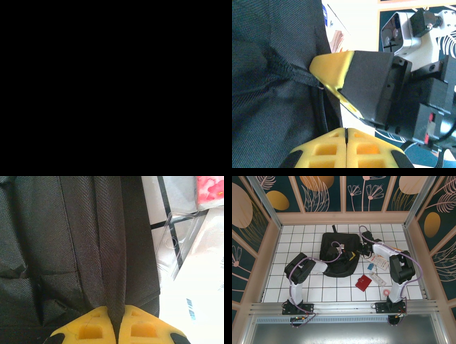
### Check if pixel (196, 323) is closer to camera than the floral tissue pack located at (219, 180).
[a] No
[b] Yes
a

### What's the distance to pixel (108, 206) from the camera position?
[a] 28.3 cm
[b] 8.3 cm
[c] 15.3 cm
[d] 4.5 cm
b

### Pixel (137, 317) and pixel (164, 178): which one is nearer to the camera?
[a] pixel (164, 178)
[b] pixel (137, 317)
b

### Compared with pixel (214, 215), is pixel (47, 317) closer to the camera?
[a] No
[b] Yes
a

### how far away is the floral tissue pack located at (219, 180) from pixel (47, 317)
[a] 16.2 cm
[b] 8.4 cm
a

